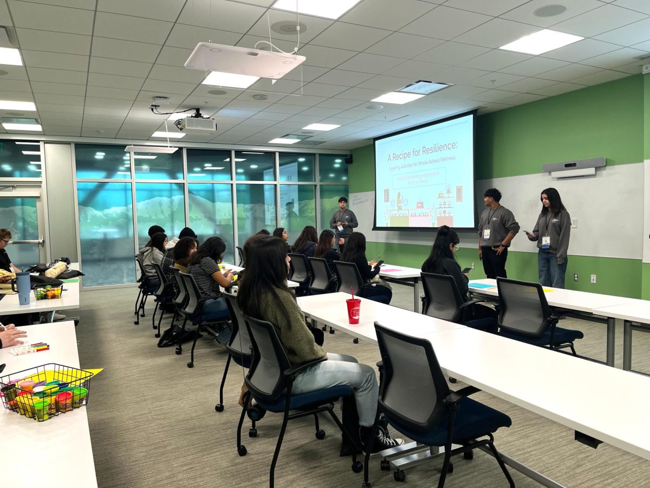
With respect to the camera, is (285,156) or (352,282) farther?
(285,156)

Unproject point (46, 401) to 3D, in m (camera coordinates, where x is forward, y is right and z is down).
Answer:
(1.55, -0.94, 0.53)

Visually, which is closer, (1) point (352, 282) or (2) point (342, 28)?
(2) point (342, 28)

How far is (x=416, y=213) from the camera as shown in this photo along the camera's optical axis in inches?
354

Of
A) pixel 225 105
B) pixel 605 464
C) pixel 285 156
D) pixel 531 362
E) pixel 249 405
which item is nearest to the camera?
pixel 531 362

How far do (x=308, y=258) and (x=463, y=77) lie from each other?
2975 mm

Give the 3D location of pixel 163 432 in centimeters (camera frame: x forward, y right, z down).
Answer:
(304, -106, 124)

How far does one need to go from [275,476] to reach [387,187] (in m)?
7.81

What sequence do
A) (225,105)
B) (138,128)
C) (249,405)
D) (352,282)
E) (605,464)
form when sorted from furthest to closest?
(138,128)
(225,105)
(352,282)
(249,405)
(605,464)

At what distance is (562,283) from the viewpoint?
595cm

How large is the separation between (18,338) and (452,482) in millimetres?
2410

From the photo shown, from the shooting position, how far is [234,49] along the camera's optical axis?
9.69 feet

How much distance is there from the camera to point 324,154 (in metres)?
11.8

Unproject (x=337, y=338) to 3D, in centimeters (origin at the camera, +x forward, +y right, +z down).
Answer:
(527, 14, 108)

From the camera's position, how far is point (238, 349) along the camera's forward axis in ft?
9.89

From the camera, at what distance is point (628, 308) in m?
3.13

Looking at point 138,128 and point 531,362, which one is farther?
point 138,128

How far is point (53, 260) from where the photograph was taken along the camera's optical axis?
358 inches

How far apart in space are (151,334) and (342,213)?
5.29 metres

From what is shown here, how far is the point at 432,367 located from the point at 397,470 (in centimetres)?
90

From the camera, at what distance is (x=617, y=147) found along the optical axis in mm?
5902

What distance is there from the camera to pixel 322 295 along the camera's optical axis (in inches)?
154

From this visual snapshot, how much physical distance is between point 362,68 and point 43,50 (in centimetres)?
326
